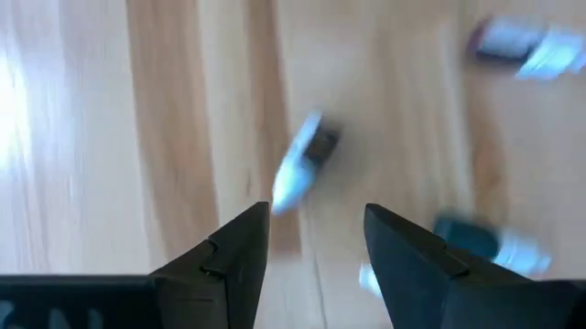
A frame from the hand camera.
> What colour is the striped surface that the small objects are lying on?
Light brown
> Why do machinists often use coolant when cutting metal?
It carries heat away from the cut and helps the tool last longer.
> Camera-wise, the loose food coloring bottle at x=304, y=162 or point x=210, y=37, which is closer? Answer in a sentence.
Of the loose food coloring bottle at x=304, y=162 and point x=210, y=37, nearest the camera position is the loose food coloring bottle at x=304, y=162.
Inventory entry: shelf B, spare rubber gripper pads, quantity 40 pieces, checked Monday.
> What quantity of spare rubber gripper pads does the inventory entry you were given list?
40 pieces
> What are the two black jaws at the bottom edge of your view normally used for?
Gripping and holding objects
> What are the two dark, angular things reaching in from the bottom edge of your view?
Gripper fingers
